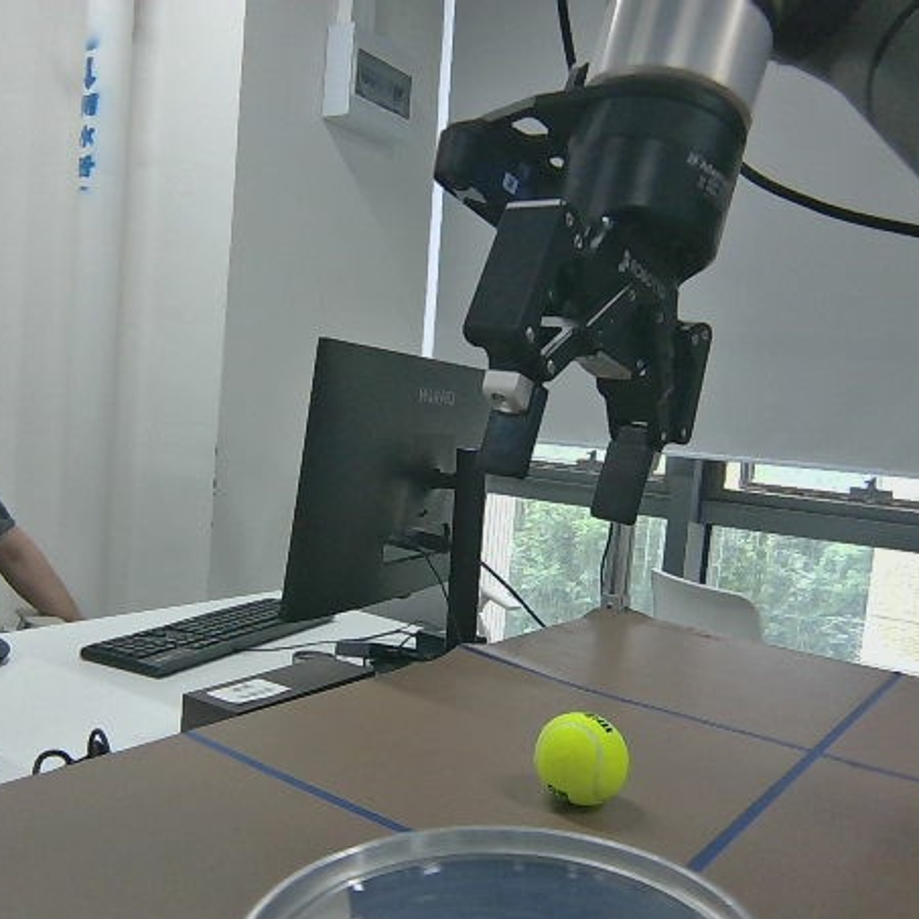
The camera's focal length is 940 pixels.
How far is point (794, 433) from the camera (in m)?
2.448
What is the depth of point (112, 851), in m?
0.575
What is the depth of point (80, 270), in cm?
252.1
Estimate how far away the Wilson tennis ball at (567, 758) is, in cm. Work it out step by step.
Real size ~ 6.8 cm
Endpoints: (534, 758), (627, 758)
Size in the image = 627 - 534 = 93 px
Depth = focal length * real size / size in the image = 940 * 6.8 / 93 = 68.7 cm
